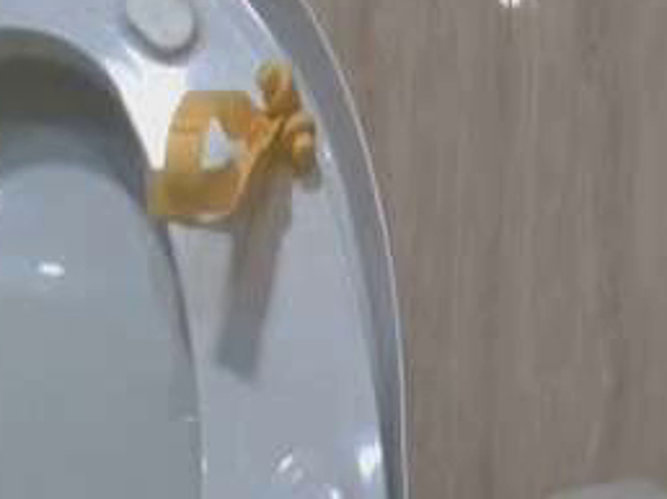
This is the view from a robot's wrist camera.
**Question:** how much farther is point (515, 285) compared to point (78, 153)
Reply in plain English.
**Answer:** The gap is 23.4 centimeters.

**Question:** How much distance separates the camera from point (298, 257)? Reply in plain English.
**Answer:** 39.3 centimeters from the camera.

**Question:** what is distance of point (528, 339) to the camera
Reply in plain English.
**Answer:** Estimated at 67.4 centimeters.

